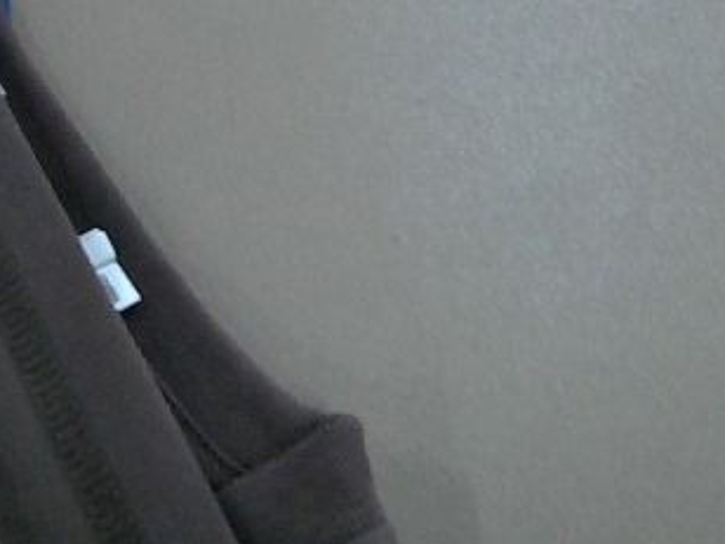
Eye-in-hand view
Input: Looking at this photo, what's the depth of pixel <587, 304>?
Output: 20.9 cm, roughly.
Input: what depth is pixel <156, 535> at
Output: Its depth is about 17.7 cm.
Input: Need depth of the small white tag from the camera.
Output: Maybe 20.8 cm.
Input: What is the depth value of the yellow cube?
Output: I'd need a view that shows the yellow cube, and this one doesn't.
